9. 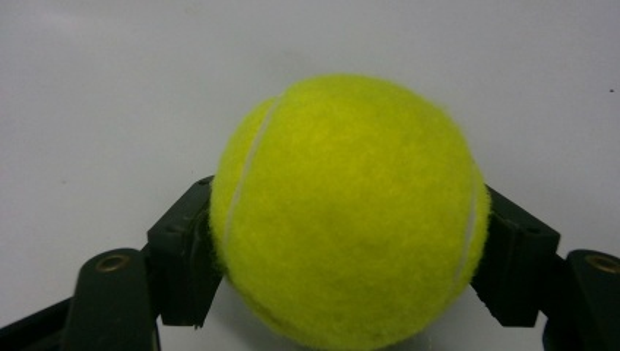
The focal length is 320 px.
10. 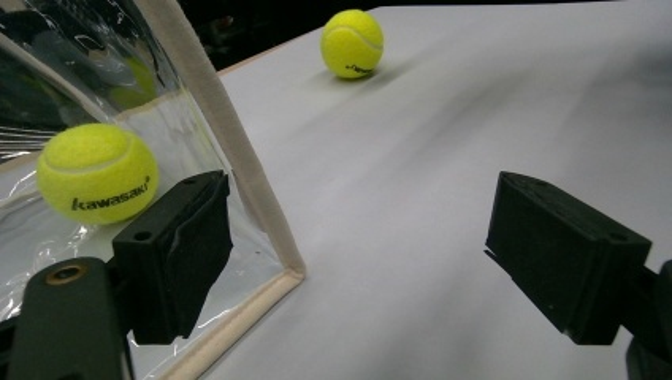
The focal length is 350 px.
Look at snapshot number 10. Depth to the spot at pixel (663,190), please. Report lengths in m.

0.183

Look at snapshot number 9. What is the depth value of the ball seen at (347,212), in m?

0.059

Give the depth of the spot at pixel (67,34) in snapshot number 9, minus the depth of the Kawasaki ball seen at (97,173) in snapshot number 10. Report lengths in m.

-0.051

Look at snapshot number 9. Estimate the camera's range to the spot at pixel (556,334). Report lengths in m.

0.064

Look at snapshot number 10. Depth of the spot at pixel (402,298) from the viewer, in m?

0.158

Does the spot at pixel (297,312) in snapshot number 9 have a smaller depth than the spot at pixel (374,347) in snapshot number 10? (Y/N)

Y.

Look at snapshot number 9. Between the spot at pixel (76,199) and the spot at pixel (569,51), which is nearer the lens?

spot at pixel (76,199)

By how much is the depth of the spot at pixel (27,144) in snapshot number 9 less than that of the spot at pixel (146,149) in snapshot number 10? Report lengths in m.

0.101

